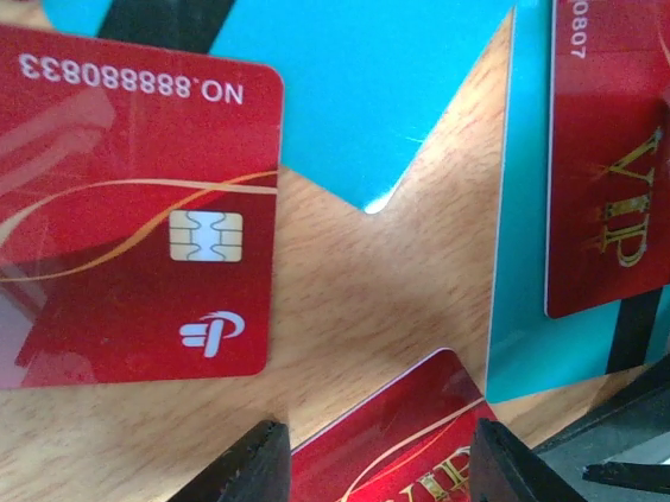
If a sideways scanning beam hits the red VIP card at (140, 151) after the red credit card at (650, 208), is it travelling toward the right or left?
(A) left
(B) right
(A) left
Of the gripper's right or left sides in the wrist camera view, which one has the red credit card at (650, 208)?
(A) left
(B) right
(B) right
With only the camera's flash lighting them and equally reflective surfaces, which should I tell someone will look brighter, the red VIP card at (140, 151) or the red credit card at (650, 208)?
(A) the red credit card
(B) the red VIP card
(B) the red VIP card
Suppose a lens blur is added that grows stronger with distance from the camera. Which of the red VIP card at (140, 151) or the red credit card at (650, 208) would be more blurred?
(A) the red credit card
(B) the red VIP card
(A) the red credit card
